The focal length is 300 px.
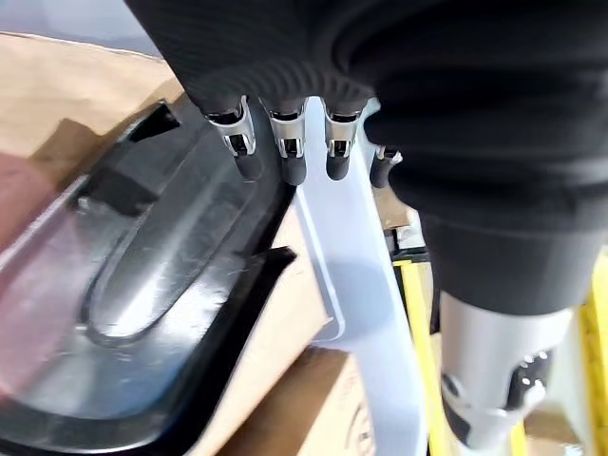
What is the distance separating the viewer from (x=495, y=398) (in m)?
0.071

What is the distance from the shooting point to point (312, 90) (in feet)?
0.272

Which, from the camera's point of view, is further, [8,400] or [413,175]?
[8,400]

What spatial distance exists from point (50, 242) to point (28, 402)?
8.8cm

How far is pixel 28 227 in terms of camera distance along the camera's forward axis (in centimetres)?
15.8

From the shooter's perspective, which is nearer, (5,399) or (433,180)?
(433,180)

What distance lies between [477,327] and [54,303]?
0.663 feet

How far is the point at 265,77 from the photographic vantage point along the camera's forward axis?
0.080 meters

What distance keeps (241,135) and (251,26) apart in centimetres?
7.7

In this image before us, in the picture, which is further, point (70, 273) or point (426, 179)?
point (70, 273)

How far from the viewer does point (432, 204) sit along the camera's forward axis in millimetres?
63

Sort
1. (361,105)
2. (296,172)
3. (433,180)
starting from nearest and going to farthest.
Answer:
(433,180) < (361,105) < (296,172)

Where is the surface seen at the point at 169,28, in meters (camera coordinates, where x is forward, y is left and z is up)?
(0.071, 0.034, 0.052)

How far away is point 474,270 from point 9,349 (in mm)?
220

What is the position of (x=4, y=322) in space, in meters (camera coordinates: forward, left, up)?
(0.153, 0.158, -0.040)

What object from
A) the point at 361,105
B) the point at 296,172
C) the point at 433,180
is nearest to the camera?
the point at 433,180

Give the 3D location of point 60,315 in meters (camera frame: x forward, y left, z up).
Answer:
(0.167, 0.140, -0.040)

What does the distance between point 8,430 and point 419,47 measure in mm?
245

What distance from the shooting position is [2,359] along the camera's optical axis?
154 millimetres

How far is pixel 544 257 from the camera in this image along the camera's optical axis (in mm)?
54

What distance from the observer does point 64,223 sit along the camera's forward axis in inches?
6.62

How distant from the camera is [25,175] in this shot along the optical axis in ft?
0.524

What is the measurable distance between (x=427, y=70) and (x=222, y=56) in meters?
0.051
